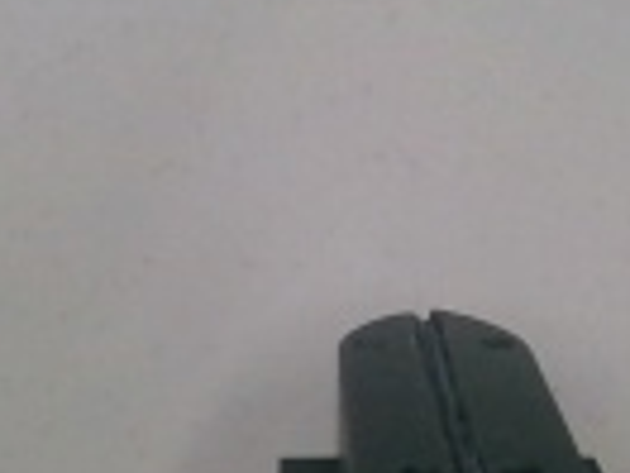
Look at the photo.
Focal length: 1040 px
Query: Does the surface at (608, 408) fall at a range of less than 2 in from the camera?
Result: No
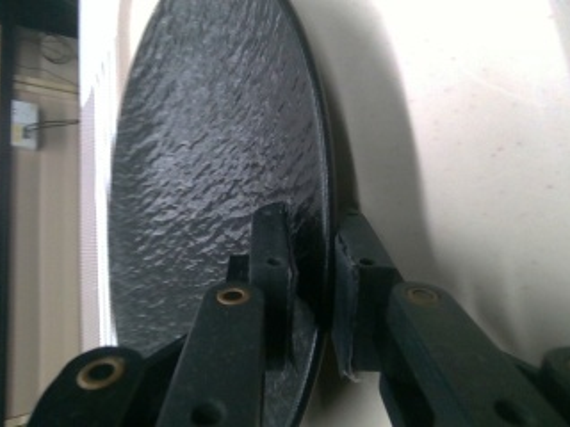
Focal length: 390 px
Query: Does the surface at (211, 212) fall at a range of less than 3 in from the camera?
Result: No
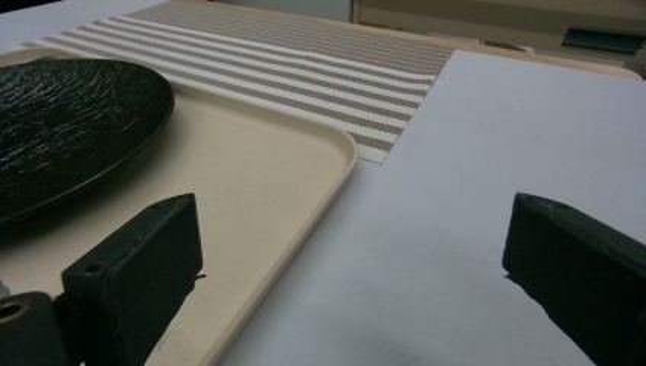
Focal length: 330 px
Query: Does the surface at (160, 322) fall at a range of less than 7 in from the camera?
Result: Yes
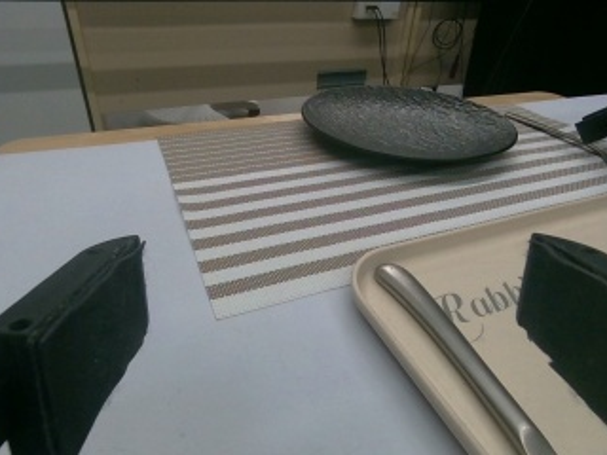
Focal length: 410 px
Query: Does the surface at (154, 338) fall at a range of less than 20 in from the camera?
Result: Yes
